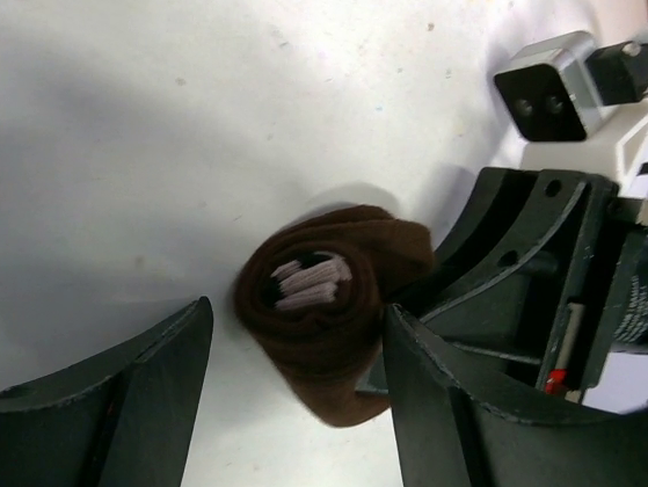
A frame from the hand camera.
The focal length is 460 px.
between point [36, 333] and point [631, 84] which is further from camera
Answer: Point [631, 84].
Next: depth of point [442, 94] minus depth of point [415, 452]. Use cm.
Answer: 10.5 cm.
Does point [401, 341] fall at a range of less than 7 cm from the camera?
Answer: No.
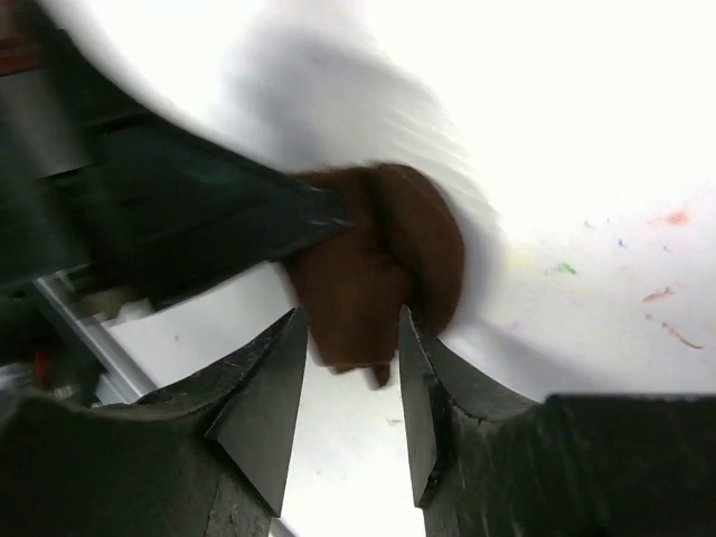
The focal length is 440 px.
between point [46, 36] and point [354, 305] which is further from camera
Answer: Point [354, 305].
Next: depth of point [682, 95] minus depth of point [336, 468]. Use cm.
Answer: -9.4 cm.
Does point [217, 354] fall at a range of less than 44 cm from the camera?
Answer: Yes.
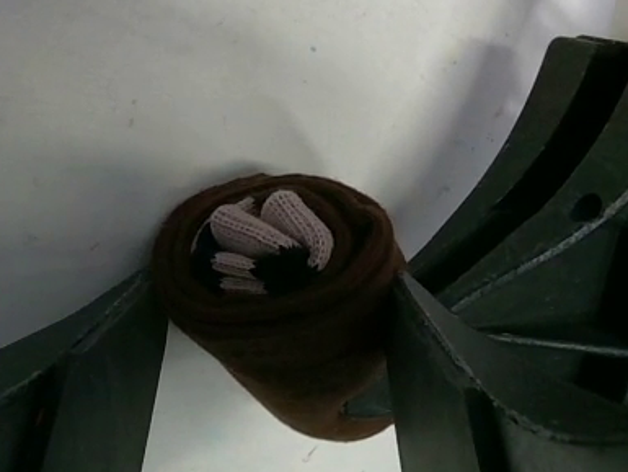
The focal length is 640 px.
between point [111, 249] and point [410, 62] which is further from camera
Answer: Point [410, 62].
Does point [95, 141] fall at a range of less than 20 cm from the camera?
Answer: Yes.
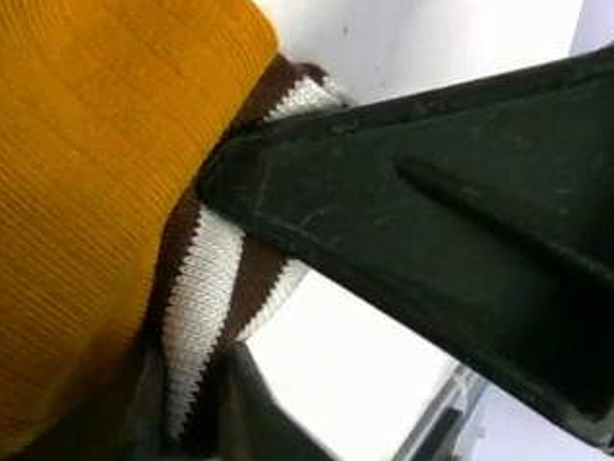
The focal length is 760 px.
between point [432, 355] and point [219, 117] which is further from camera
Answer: Point [432, 355].
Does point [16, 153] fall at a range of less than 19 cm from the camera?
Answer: Yes.
